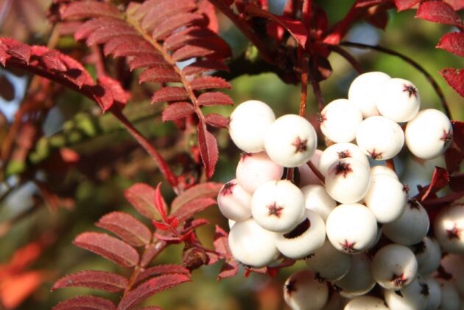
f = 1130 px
How far is the white berry at (278, 206) from where the picture was taken, in cm?
19.7 cm
Looking at this photo, what's the depth of the red leaf at (93, 281), in cm?
21.3 cm
closest to cam between the spot at (205, 35) and the spot at (385, 205)?
the spot at (385, 205)
What is the distance between the camera and the pink-tinged berry at (250, 125), in cm?
20.7 cm
Is it more than 50 cm from the camera to the round white fruit at (291, 141)?
no
Does the gap between the lens and the spot at (355, 133) exceed 10 cm?
yes
Estimate the distance from the camera to the spot at (371, 145). I need it in cm.
20.9 cm
